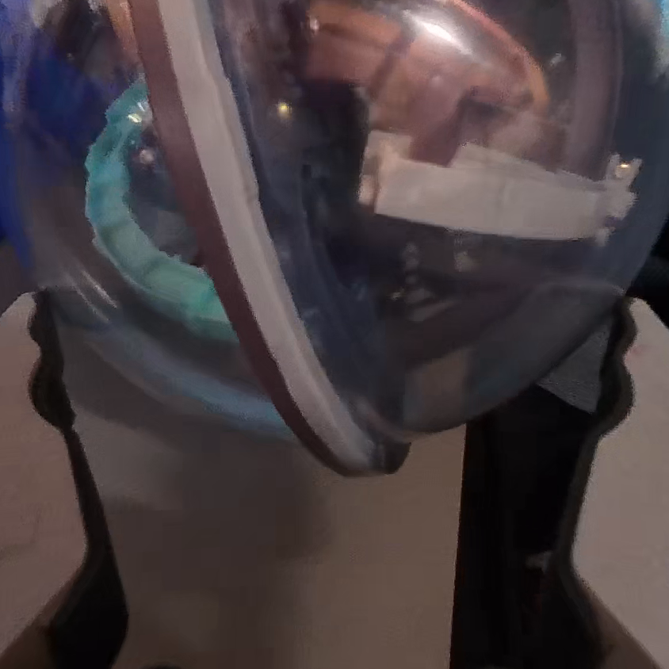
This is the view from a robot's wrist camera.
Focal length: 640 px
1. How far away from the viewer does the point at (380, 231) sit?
Roughly 9.0 cm.
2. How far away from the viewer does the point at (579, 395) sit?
Roughly 120.9 cm.
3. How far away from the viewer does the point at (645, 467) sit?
Roughly 8.3 cm.
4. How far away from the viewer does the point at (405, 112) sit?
Roughly 9.0 cm.
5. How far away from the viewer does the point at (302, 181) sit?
Roughly 8.5 cm.
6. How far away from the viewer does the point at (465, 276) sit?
Roughly 9.7 cm.
